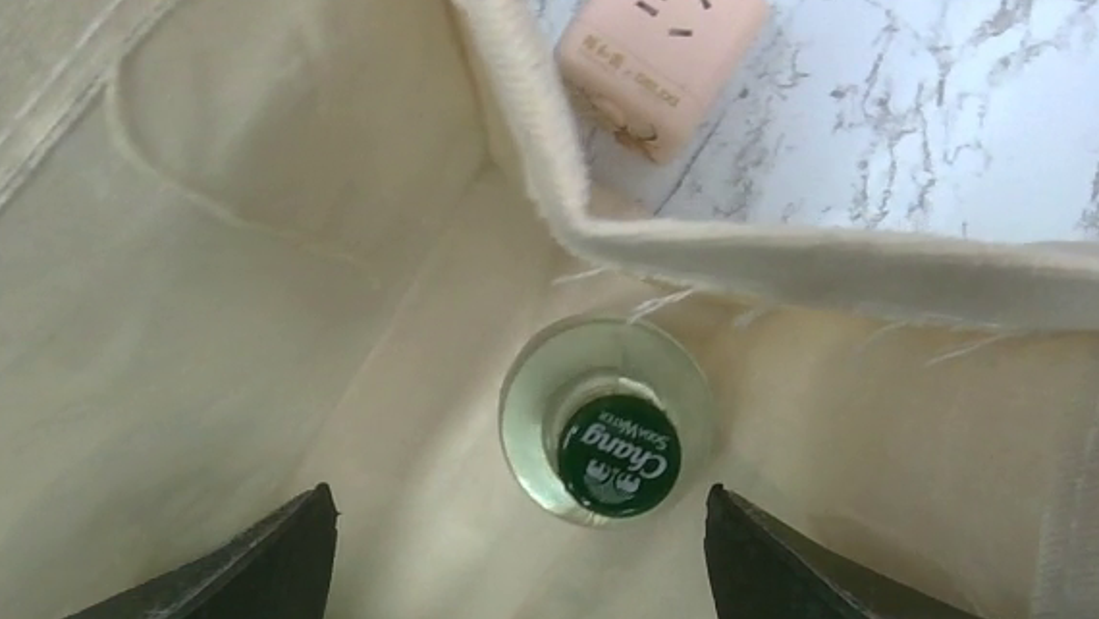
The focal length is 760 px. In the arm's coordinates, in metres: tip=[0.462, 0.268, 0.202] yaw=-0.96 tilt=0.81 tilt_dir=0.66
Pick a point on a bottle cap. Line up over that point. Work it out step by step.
Bottle cap: pixel (617, 452)
Where the gripper would land: (542, 428)
Gap right in the image ≈ 0.020 m
Gap up in the image ≈ 0.010 m, ignoring height (the point only appears below the landing spot because of the viewpoint)
Image right, in the arm's axes = (cos(yaw), sin(yaw)) = (cos(-0.96), sin(-0.96)) = (0.574, -0.819)
Image up, in the arm's axes = (-sin(yaw), cos(yaw)) = (0.819, 0.574)
Move = gap right × image right + gap up × image up = 0.020 × (0.574, -0.819) + 0.010 × (0.819, 0.574) = (0.020, -0.011) m
Target = tip + move = (0.462, 0.268) + (0.020, -0.011) = (0.482, 0.257) m
Distance to move = √(0.020² + (-0.011)²) = 0.023 m
Lined up before the move (within 0.02 m)? 0.023 ≥ 0.02, so no
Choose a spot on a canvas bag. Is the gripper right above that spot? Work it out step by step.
Canvas bag: pixel (236, 259)
Where the gripper would land: (542, 428)
Gap right in the image ≈ -0.055 m
Gap up in the image ≈ 0.051 m
Image right, in the arm's axes = (cos(yaw), sin(yaw)) = (cos(-0.96), sin(-0.96)) = (0.574, -0.819)
Image up, in the arm's axes = (-sin(yaw), cos(yaw)) = (0.819, 0.574)
Move = gap right × image right + gap up × image up = -0.055 × (0.574, -0.819) + 0.051 × (0.819, 0.574) = (0.010, 0.074) m
Target = tip + move = (0.462, 0.268) + (0.010, 0.074) = (0.472, 0.342) m
Distance to move = √(0.010² + 0.074²) = 0.075 m
Lined up (within 0.02 m)? 0.075 ≥ 0.02, so no
